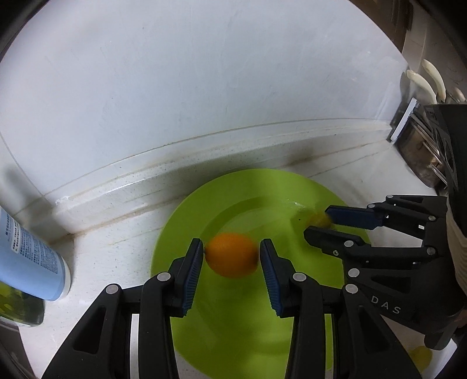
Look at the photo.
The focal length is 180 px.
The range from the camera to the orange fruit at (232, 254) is 0.10 m.
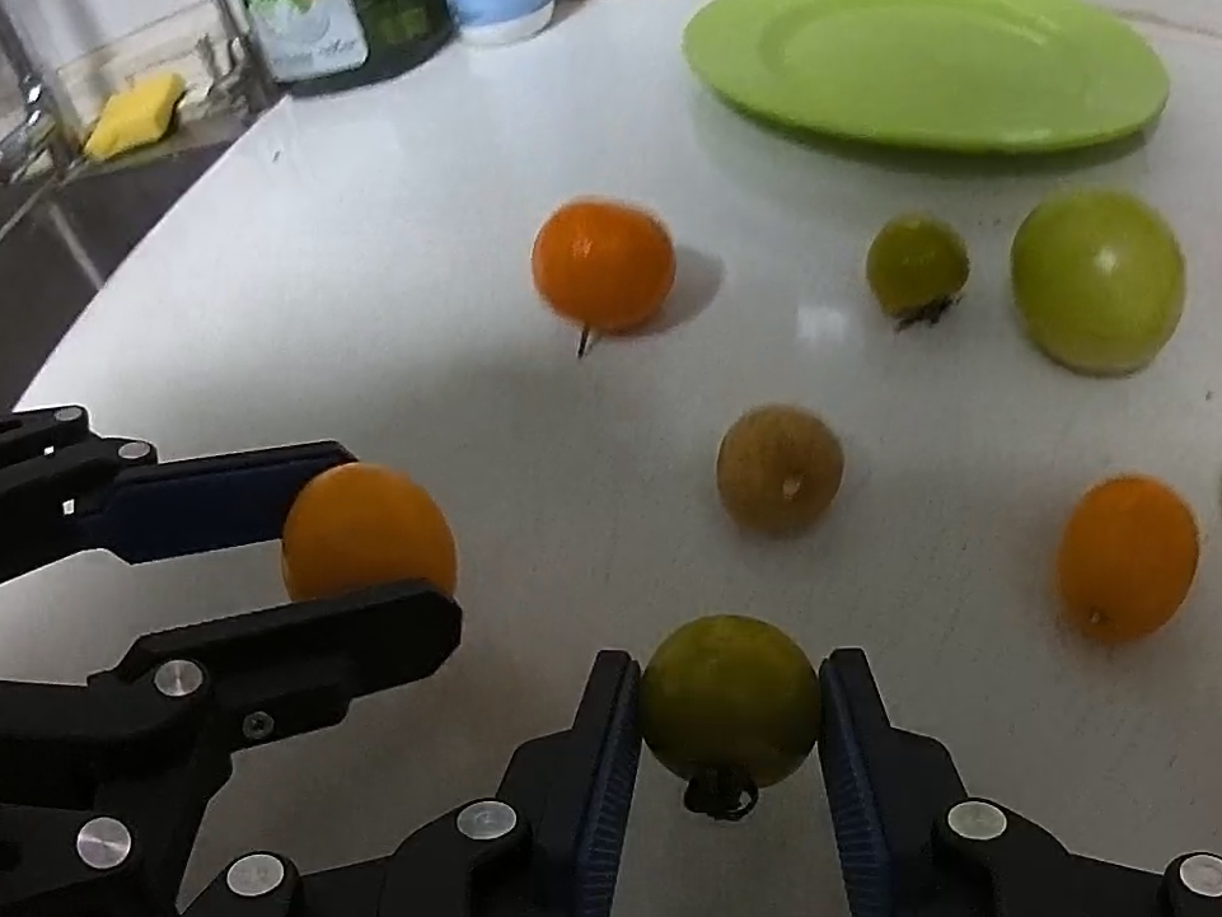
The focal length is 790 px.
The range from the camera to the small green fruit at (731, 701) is 0.11 m.
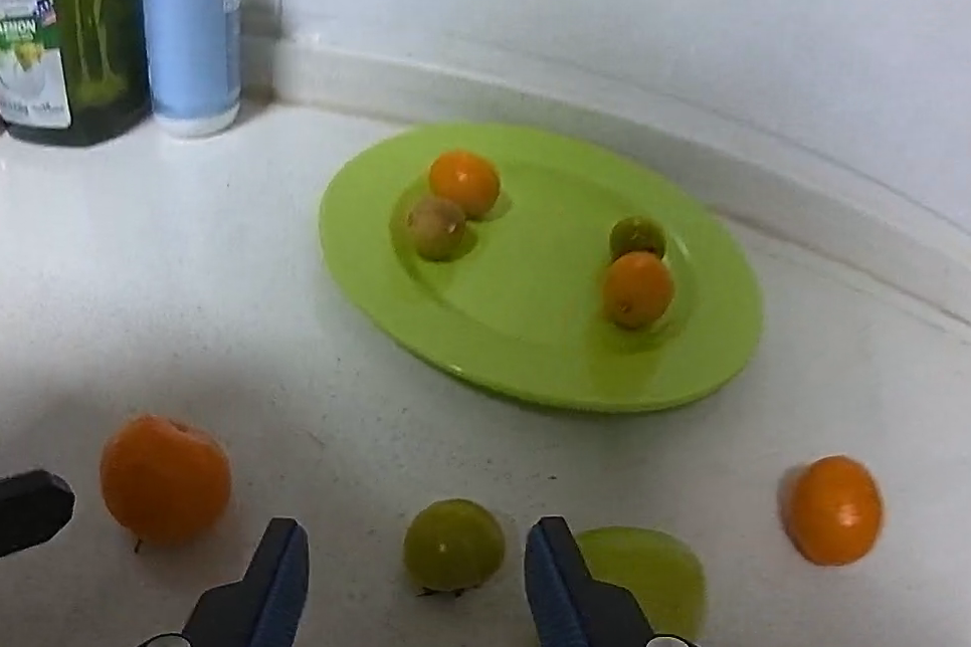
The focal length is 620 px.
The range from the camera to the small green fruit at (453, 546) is 0.17 m.
